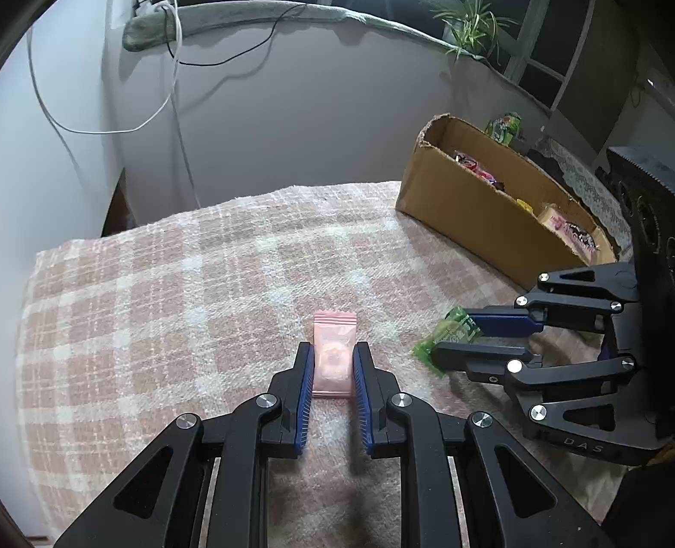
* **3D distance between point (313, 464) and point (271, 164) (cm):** 62.2
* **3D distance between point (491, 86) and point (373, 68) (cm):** 46.8
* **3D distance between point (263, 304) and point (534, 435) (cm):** 14.5
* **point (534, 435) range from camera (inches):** 2.7
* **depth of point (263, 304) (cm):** 13.7
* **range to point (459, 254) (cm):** 19.6
